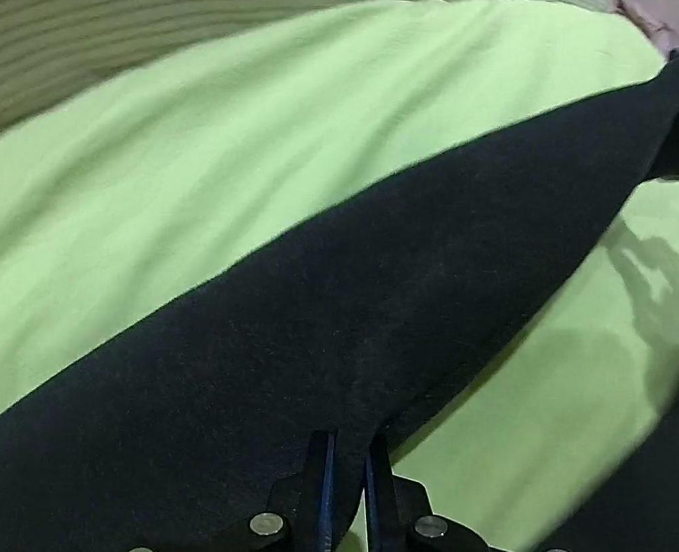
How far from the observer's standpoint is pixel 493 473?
0.174 m

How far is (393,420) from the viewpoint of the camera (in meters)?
0.169

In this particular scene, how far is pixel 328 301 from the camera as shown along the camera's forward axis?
0.191 metres

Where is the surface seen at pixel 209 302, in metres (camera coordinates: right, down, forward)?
(-0.060, 0.011, 0.183)

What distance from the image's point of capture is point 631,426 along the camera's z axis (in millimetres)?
181

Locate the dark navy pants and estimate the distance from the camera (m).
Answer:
(257, 351), 0.176 m

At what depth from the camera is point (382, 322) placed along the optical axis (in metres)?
0.188

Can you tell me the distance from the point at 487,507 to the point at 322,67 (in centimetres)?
30.4

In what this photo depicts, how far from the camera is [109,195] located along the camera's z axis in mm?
202

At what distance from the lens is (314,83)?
275 millimetres

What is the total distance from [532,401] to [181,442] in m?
0.170

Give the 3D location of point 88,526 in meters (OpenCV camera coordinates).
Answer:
(-0.110, 0.102, 0.127)

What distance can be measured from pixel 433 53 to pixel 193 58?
19.7cm

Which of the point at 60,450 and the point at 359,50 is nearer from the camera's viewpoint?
the point at 60,450

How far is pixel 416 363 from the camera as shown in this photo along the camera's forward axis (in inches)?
7.10

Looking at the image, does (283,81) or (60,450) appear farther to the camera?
(283,81)

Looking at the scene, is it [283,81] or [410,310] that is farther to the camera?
[283,81]

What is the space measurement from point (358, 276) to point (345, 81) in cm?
16.8

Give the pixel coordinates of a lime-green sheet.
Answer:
(156, 176)
